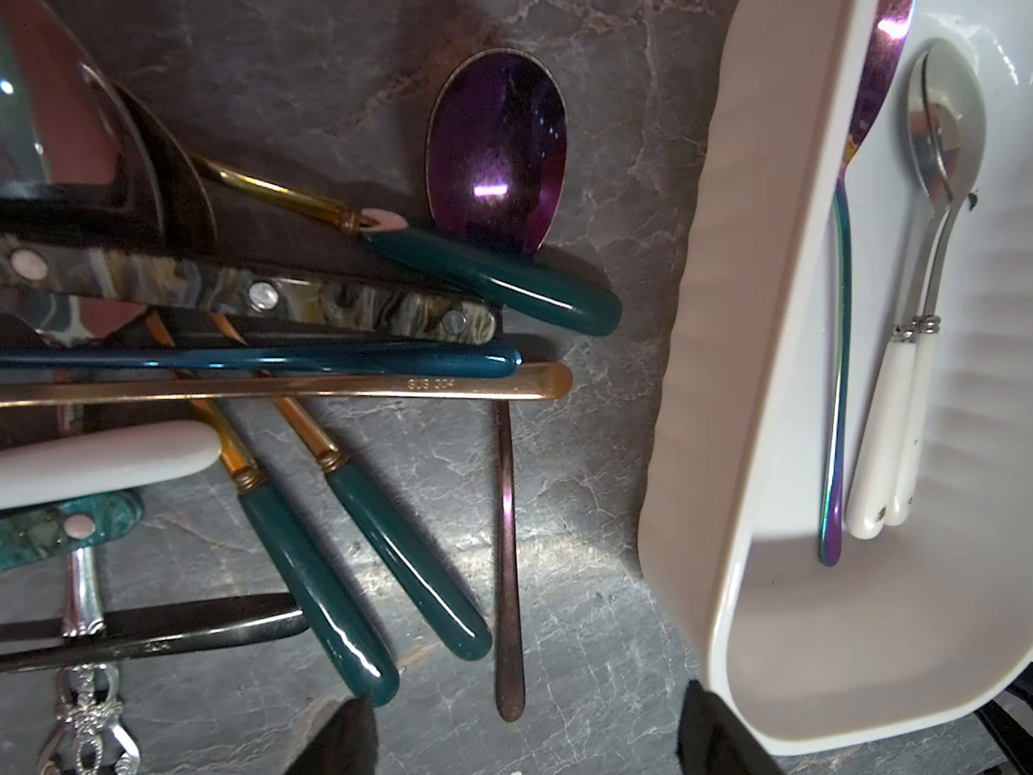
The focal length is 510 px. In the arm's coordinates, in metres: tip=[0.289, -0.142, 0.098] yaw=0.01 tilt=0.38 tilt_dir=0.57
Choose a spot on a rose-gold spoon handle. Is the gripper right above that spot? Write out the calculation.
Rose-gold spoon handle: pixel (282, 389)
Spot straight below the gripper: (452, 521)
Offset right in the image ~ -0.046 m
Offset up in the image ~ 0.049 m
Image right, in the arm's axes = (cos(yaw), sin(yaw)) = (cos(0.01), sin(0.01)) = (1.000, 0.010)
Image up, in the arm's axes = (-sin(yaw), cos(yaw)) = (-0.010, 1.000)
Move = offset right * image right + offset up * image up = -0.046 * (1.000, 0.010) + 0.049 * (-0.010, 1.000) = (-0.046, 0.049) m
New position = tip + move = (0.289, -0.142) + (-0.046, 0.049) = (0.243, -0.093) m
Distance to move = sqrt((-0.046)**2 + 0.049**2) = 0.067 m
Lined up (within 0.02 m)? 0.067 >= 0.02, so no
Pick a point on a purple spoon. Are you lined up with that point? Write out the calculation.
Purple spoon: pixel (497, 148)
Spot straight below the gripper: (452, 521)
Offset right in the image ~ 0.011 m
Offset up in the image ~ 0.105 m
Image right, in the arm's axes = (cos(yaw), sin(yaw)) = (cos(0.01), sin(0.01)) = (1.000, 0.010)
Image up, in the arm's axes = (-sin(yaw), cos(yaw)) = (-0.010, 1.000)
Move = offset right * image right + offset up * image up = 0.011 * (1.000, 0.010) + 0.105 * (-0.010, 1.000) = (0.010, 0.105) m
New position = tip + move = (0.289, -0.142) + (0.010, 0.105) = (0.299, -0.037) m
Distance to move = sqrt(0.010**2 + 0.105**2) = 0.105 m
Lined up (within 0.02 m)? 0.105 >= 0.02, so no
